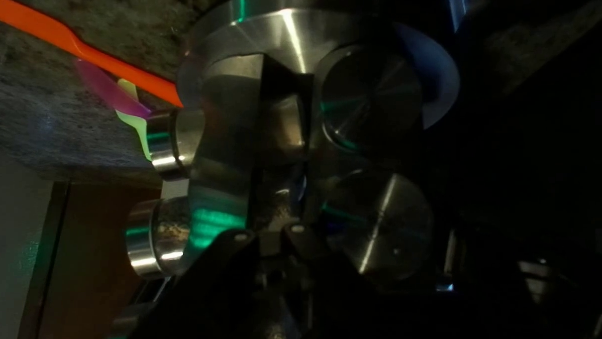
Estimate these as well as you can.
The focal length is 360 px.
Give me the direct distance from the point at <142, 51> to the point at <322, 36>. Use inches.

5.2 in

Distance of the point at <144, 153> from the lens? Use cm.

43.4 cm

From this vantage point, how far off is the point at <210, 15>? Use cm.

19.7 cm

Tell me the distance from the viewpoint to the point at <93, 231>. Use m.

0.545 m

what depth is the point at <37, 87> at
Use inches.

11.6 in

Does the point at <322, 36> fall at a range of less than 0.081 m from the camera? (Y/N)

N

